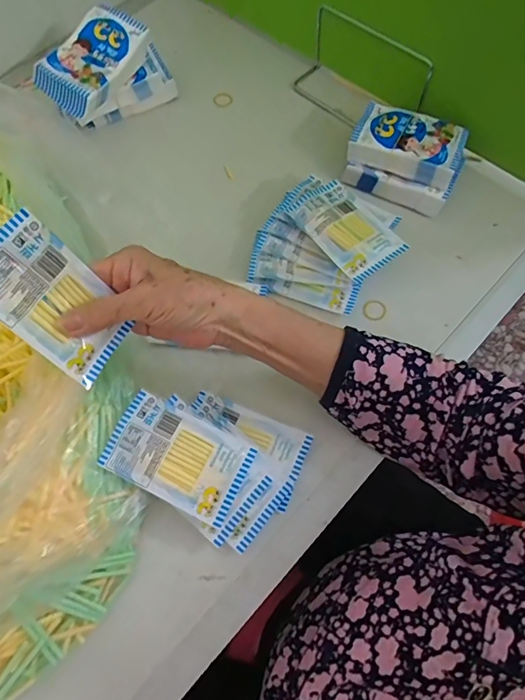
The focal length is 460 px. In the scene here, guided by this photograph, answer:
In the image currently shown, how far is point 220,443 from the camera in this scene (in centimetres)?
35.9

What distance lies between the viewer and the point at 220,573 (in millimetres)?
350

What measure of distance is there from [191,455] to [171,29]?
551 mm

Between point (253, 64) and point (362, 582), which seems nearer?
point (362, 582)

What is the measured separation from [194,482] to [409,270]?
280 mm

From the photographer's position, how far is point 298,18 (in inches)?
26.99

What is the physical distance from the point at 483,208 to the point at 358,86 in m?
0.212

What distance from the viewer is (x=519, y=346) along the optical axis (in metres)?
0.965

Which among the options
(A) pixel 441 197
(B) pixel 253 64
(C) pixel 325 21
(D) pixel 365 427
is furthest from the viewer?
(B) pixel 253 64

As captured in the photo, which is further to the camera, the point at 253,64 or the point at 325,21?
the point at 253,64

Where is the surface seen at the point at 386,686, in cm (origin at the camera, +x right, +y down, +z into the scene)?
(7.8, 21.1, 28.7)

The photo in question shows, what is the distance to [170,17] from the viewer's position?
0.590 meters

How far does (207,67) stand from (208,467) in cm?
49.4

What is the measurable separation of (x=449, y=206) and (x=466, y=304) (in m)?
0.108

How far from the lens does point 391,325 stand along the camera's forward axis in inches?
17.07

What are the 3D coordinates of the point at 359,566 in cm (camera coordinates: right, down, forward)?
(8.6, 19.1, 40.4)

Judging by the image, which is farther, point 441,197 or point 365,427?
point 441,197

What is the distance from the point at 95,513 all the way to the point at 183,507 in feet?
0.214

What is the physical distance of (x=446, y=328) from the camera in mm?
427

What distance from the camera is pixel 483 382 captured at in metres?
0.335

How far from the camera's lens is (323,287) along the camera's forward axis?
0.433 meters

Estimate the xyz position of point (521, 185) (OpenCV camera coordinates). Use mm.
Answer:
(269, -171, 476)

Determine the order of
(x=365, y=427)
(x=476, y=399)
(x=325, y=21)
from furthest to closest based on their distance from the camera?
(x=325, y=21), (x=365, y=427), (x=476, y=399)
